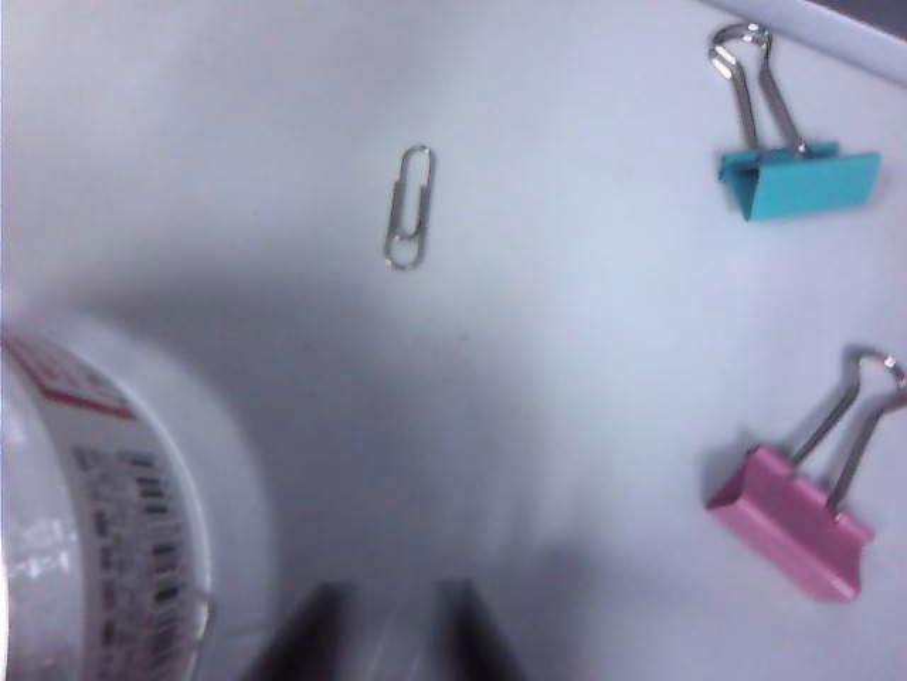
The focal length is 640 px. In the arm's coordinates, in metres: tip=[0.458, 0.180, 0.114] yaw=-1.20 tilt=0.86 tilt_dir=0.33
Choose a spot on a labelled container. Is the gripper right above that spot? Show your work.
Labelled container: pixel (85, 525)
Where the gripper would land: (407, 580)
Offset right in the image ≈ -0.036 m
Offset up in the image ≈ 0.007 m
Image right, in the arm's axes = (cos(yaw), sin(yaw)) = (cos(-1.20), sin(-1.20)) = (0.362, -0.932)
Image up, in the arm's axes = (-sin(yaw), cos(yaw)) = (0.932, 0.362)
Move = offset right × image right + offset up × image up = -0.036 × (0.362, -0.932) + 0.007 × (0.932, 0.362) = (-0.007, 0.036) m
Goal = tip + move = (0.458, 0.180) + (-0.007, 0.036) = (0.451, 0.216) m
Distance to move = √((-0.007)² + 0.036²) = 0.037 m
Lined up (within 0.02 m)? 0.037 ≥ 0.02, so no
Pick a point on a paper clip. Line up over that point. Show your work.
Paper clip: pixel (408, 206)
Where the gripper would land: (407, 580)
Offset right in the image ≈ -0.002 m
Offset up in the image ≈ 0.074 m
Image right, in the arm's axes = (cos(yaw), sin(yaw)) = (cos(-1.20), sin(-1.20)) = (0.362, -0.932)
Image up, in the arm's axes = (-sin(yaw), cos(yaw)) = (0.932, 0.362)
Move = offset right × image right + offset up × image up = -0.002 × (0.362, -0.932) + 0.074 × (0.932, 0.362) = (0.068, 0.029) m
Goal = tip + move = (0.458, 0.180) + (0.068, 0.029) = (0.526, 0.209) m
Distance to move = √(0.068² + 0.029²) = 0.074 m
Lined up to begin with (within 0.02 m)? 0.074 ≥ 0.02, so no
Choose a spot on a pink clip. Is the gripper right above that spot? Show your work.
Pink clip: pixel (794, 518)
Where the gripper would land: (407, 580)
Offset right in the image ≈ 0.069 m
Offset up in the image ≈ 0.013 m
Image right, in the arm's axes = (cos(yaw), sin(yaw)) = (cos(-1.20), sin(-1.20)) = (0.362, -0.932)
Image up, in the arm's axes = (-sin(yaw), cos(yaw)) = (0.932, 0.362)
Move = offset right × image right + offset up × image up = 0.069 × (0.362, -0.932) + 0.013 × (0.932, 0.362) = (0.037, -0.060) m
Goal = tip + move = (0.458, 0.180) + (0.037, -0.060) = (0.495, 0.120) m
Distance to move = √(0.037² + (-0.060)²) = 0.070 m
Lined up (within 0.02 m)? 0.070 ≥ 0.02, so no
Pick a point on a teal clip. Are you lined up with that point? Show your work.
Teal clip: pixel (794, 178)
Where the gripper would land: (407, 580)
Offset right in the image ≈ 0.074 m
Offset up in the image ≈ 0.076 m
Image right, in the arm's axes = (cos(yaw), sin(yaw)) = (cos(-1.20), sin(-1.20)) = (0.362, -0.932)
Image up, in the arm's axes = (-sin(yaw), cos(yaw)) = (0.932, 0.362)
Move = offset right × image right + offset up × image up = 0.074 × (0.362, -0.932) + 0.076 × (0.932, 0.362) = (0.098, -0.041) m
Goal = tip + move = (0.458, 0.180) + (0.098, -0.041) = (0.556, 0.139) m
Distance to move = √(0.098² + (-0.041)²) = 0.106 m
Lined up (within 0.02 m)? 0.106 ≥ 0.02, so no
